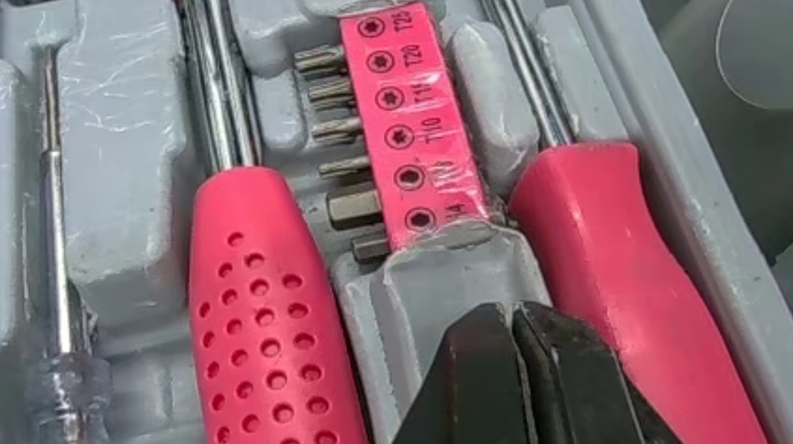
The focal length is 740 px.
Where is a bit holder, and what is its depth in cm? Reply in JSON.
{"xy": [387, 113], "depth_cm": 11.9}
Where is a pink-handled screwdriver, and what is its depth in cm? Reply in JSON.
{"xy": [630, 308], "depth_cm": 10.1}
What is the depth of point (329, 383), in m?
0.10
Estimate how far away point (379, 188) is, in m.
0.11
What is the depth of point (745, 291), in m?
0.11
